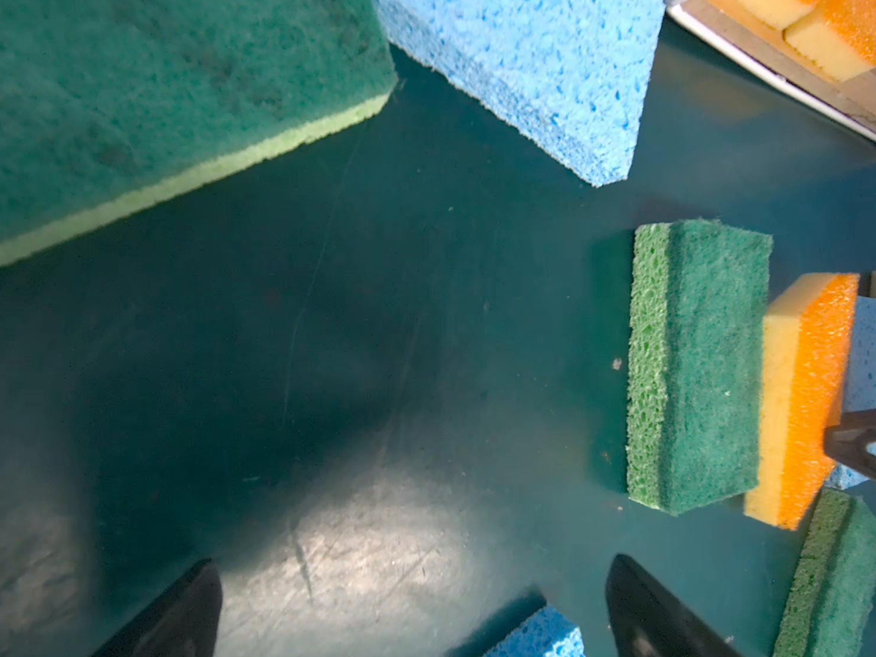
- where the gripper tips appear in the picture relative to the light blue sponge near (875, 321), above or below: below
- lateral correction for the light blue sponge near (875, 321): right
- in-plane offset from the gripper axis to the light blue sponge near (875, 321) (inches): right: 12.0, down: 1.0
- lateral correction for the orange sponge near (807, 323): right
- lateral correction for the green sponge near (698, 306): right
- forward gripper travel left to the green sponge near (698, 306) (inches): 3.3
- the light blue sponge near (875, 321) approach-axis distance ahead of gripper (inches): 6.9
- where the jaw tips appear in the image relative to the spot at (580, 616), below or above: above
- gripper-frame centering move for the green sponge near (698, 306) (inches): right: 4.4, up: 1.0
